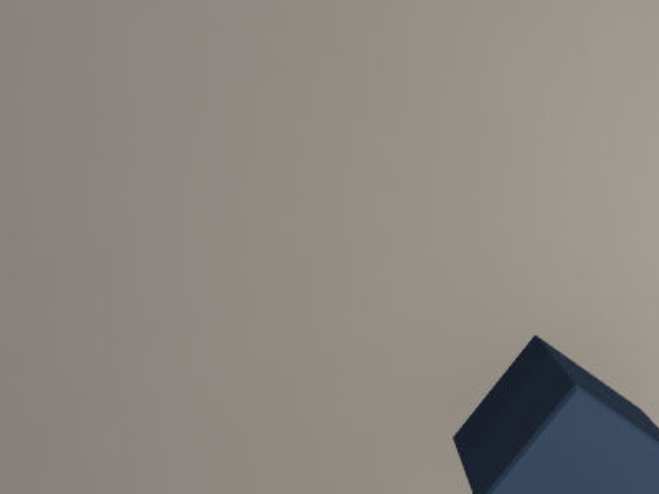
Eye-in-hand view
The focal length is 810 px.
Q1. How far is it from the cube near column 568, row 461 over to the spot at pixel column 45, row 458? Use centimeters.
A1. That's roughly 15.9 centimeters.

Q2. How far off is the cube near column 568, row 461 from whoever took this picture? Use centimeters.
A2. Roughly 21.3 centimeters.

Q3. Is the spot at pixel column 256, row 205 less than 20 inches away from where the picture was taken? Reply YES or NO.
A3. YES.

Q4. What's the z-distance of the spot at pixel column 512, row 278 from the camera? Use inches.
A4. About 9.7 inches from the camera.

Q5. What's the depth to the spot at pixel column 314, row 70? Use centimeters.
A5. Depth: 23.1 centimeters.

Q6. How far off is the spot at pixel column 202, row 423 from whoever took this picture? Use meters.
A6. The depth is 0.254 meters.

